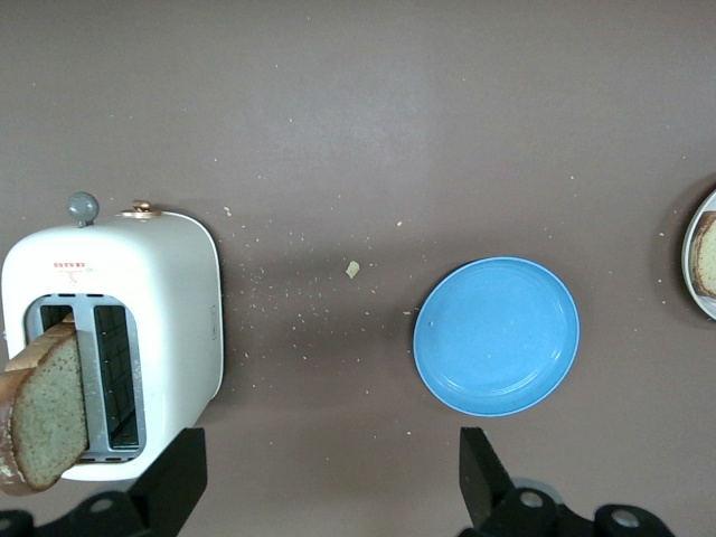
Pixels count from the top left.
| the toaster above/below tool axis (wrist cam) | 4 centimetres up |
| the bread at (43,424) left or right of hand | left |
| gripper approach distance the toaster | 18 centimetres |
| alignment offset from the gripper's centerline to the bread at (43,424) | 22 centimetres left and 6 centimetres down |
